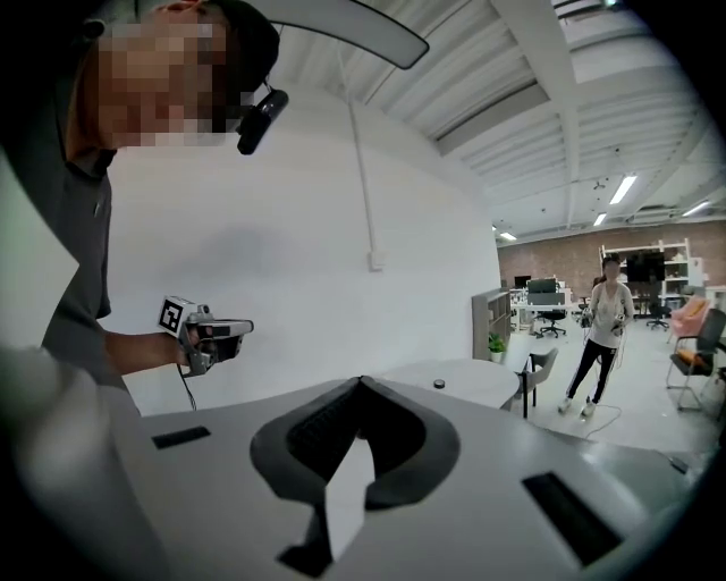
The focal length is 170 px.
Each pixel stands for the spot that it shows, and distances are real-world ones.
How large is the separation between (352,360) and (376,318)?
0.218 m

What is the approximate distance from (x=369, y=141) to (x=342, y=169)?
33.2cm

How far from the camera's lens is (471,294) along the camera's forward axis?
1.279 metres

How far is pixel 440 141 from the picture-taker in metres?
1.217

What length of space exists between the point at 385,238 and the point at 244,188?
65.3cm

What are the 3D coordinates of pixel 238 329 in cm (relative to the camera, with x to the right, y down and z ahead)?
(-22.6, 6.8, 27.3)

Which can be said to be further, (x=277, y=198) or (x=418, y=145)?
(x=418, y=145)

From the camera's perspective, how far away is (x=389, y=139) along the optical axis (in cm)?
89.0

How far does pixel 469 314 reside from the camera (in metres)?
1.249

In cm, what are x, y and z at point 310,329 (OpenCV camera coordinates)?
(-19.7, 14.2, 63.3)

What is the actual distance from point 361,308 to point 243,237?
542mm

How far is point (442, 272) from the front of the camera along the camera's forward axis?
1.071 metres

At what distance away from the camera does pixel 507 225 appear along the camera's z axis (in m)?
3.221

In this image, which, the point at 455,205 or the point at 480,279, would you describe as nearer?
the point at 455,205

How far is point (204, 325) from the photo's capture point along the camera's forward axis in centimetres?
24.8

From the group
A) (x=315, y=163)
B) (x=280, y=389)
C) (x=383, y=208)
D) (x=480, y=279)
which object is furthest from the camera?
(x=480, y=279)

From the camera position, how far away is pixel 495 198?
2.189 meters
